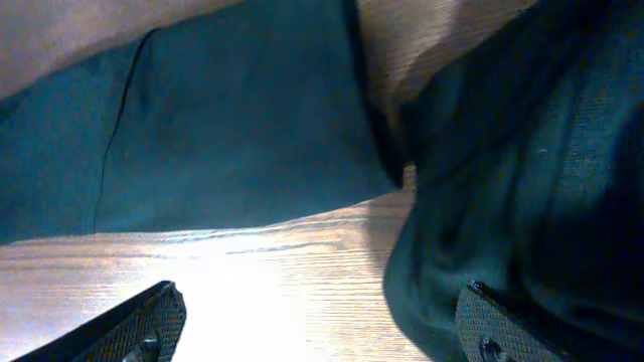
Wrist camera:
The dark garment at (204, 130) sits 9.9 cm from the gripper's fingertips.
